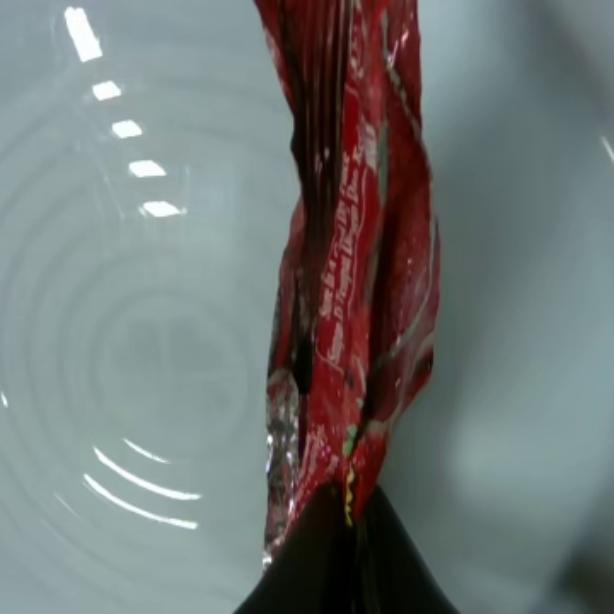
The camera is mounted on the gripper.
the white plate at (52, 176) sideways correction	52mm left
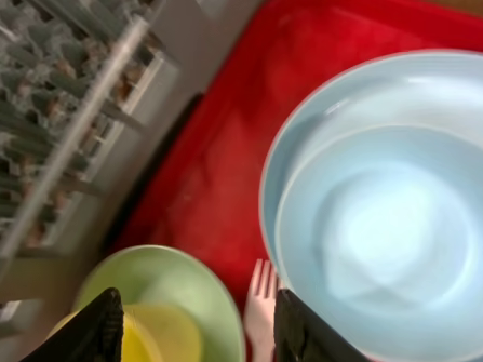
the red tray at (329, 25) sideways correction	95mm right
